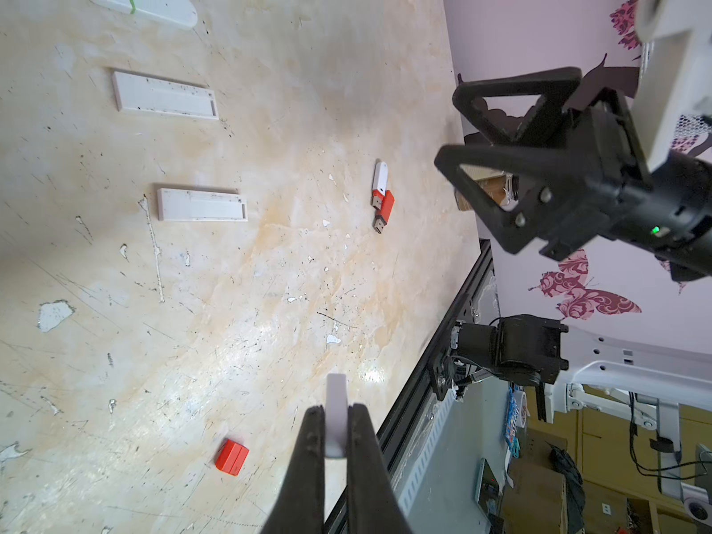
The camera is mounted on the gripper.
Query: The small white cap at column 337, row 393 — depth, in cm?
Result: It's 10 cm away.
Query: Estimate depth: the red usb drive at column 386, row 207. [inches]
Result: Approximately 14 in.
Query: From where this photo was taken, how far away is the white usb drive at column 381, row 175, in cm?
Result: The camera is 35 cm from the white usb drive at column 381, row 175.
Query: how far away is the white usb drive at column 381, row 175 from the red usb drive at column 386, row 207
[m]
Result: Somewhere around 0.04 m.
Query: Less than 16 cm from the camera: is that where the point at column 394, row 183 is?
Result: Nope.
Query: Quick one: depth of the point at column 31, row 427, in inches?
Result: Estimated at 5 in.
